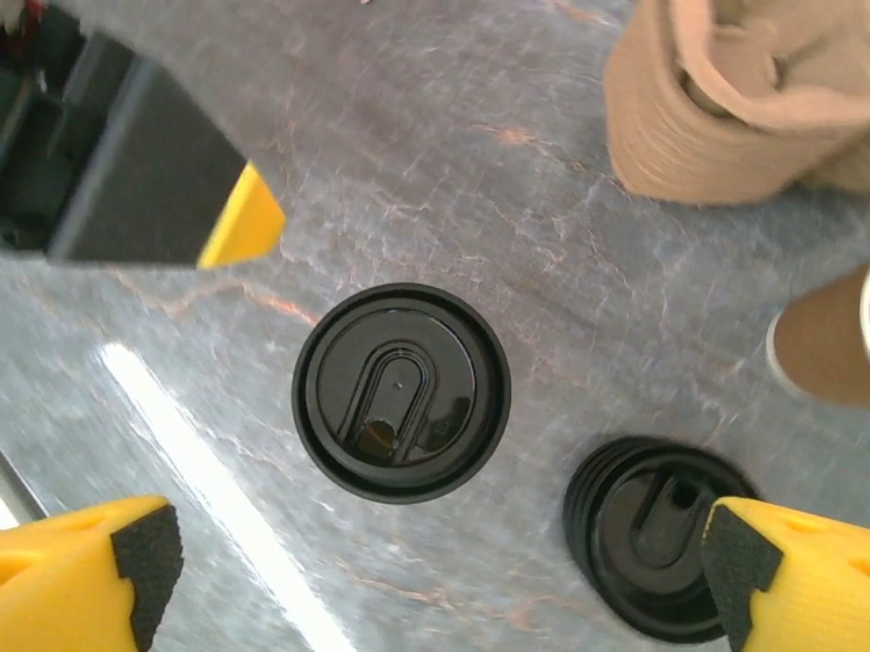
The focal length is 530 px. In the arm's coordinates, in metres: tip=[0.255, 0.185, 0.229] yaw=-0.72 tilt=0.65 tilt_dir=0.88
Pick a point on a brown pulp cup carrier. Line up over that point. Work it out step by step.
Brown pulp cup carrier: at (684, 146)
Going straight down, the gripper lands at: (448, 469)
Gap right in the picture ≈ 0.107 m
Gap up in the picture ≈ 0.140 m
Picture right, in the arm's axes = (cos(yaw), sin(yaw)) = (cos(-0.72), sin(-0.72)) = (0.752, -0.659)
Picture up, in the arm's axes = (-sin(yaw), cos(yaw)) = (0.659, 0.752)
Move = gap right * picture right + gap up * picture up = 0.107 * (0.752, -0.659) + 0.140 * (0.659, 0.752) = (0.173, 0.035) m
Goal = tip + move = (0.255, 0.185) + (0.173, 0.035) = (0.428, 0.220) m
Distance to move = sqrt(0.173^2 + 0.035^2) = 0.177 m
Lined up already (within 0.02 m)? 0.177 >= 0.02, so no
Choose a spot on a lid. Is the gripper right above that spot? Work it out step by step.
Lid: at (403, 374)
Going straight down, the gripper lands at: (448, 469)
Gap right in the picture ≈ -0.017 m
Gap up in the picture ≈ 0.037 m
Picture right, in the arm's axes = (cos(yaw), sin(yaw)) = (cos(-0.72), sin(-0.72)) = (0.752, -0.659)
Picture up, in the arm's axes = (-sin(yaw), cos(yaw)) = (0.659, 0.752)
Move = gap right * picture right + gap up * picture up = -0.017 * (0.752, -0.659) + 0.037 * (0.659, 0.752) = (0.012, 0.039) m
Goal = tip + move = (0.255, 0.185) + (0.012, 0.039) = (0.267, 0.224) m
Distance to move = sqrt(0.012^2 + 0.039^2) = 0.041 m
Lined up (within 0.02 m)? 0.041 >= 0.02, so no
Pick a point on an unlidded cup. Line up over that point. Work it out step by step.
Unlidded cup: at (820, 336)
Going straight down, the gripper lands at: (448, 469)
Gap right in the picture ≈ 0.183 m
Gap up in the picture ≈ 0.060 m
Picture right, in the arm's axes = (cos(yaw), sin(yaw)) = (cos(-0.72), sin(-0.72)) = (0.752, -0.659)
Picture up, in the arm's axes = (-sin(yaw), cos(yaw)) = (0.659, 0.752)
Move = gap right * picture right + gap up * picture up = 0.183 * (0.752, -0.659) + 0.060 * (0.659, 0.752) = (0.177, -0.075) m
Goal = tip + move = (0.255, 0.185) + (0.177, -0.075) = (0.432, 0.110) m
Distance to move = sqrt(0.177^2 + (-0.075)^2) = 0.192 m
Lined up already (within 0.02 m)? 0.192 >= 0.02, so no
